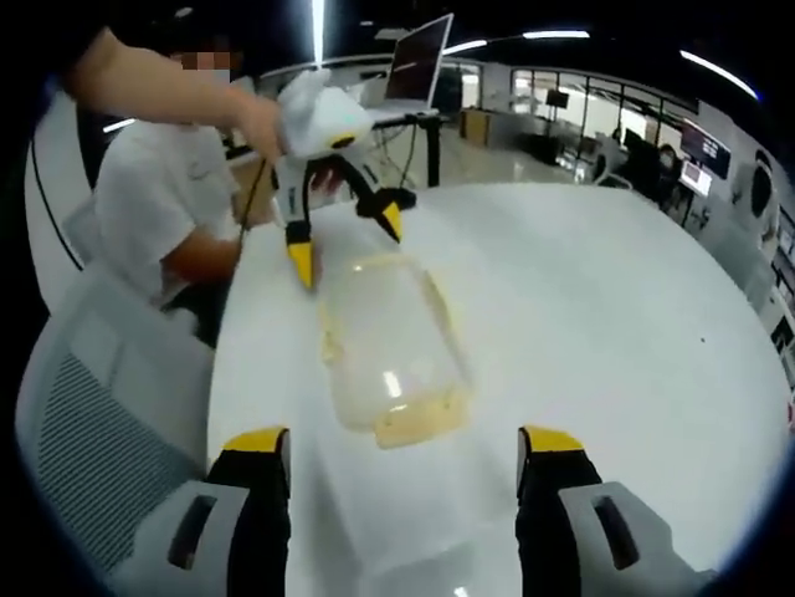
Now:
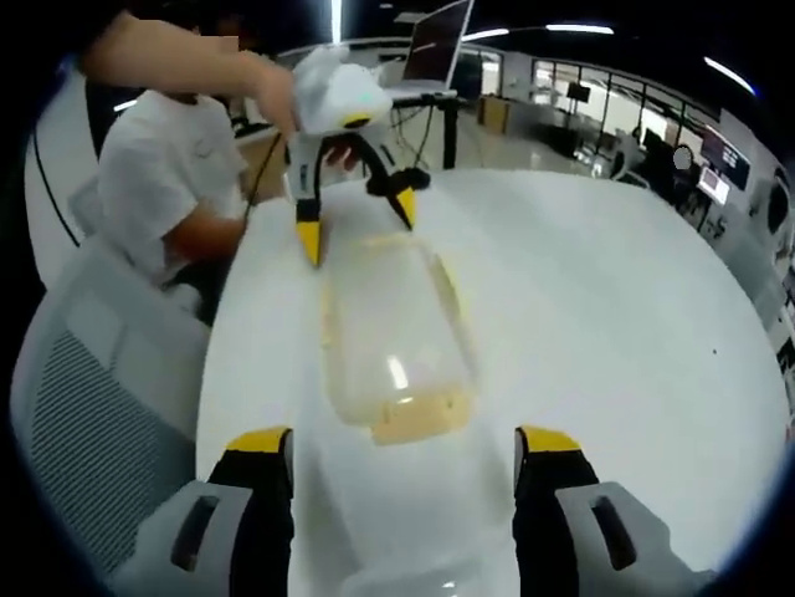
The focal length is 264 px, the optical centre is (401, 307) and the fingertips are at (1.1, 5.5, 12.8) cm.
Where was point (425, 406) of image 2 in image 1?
[422, 409]
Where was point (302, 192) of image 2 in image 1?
[291, 214]
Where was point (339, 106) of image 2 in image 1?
[325, 127]
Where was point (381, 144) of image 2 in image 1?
[364, 164]
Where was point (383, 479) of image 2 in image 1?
[387, 480]
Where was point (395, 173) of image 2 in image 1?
[379, 190]
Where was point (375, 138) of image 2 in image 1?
[357, 159]
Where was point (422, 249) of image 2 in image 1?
[412, 266]
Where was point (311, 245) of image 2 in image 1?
[303, 267]
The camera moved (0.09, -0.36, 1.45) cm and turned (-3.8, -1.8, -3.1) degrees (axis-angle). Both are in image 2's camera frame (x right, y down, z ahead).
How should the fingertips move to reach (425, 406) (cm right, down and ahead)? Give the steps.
In image 1: (422, 409)
Lens distortion: too large to triangulate
Estimated depth ~ 17.1 cm
Right of the camera ~ 1.6 cm
Down from the camera ~ 6.8 cm
From the fingertips = (right, down, depth) - fingertips = (1.6, 6.8, 17.1) - (1.1, 5.5, 12.8) = (0.5, 1.3, 4.3) cm
Would closing now pinch that exact spot? no
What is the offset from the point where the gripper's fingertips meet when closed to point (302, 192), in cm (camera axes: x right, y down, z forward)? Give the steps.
In image 1: (291, 214)
Lens distortion: too large to triangulate
Estimated depth ~ 22.0 cm
Right of the camera ~ -9.4 cm
Down from the camera ~ -10.9 cm
From the fingertips = (right, down, depth) - fingertips = (-9.4, -10.9, 22.0) - (1.1, 5.5, 12.8) = (-10.5, -16.4, 9.2) cm
Would closing now pinch that exact spot? no
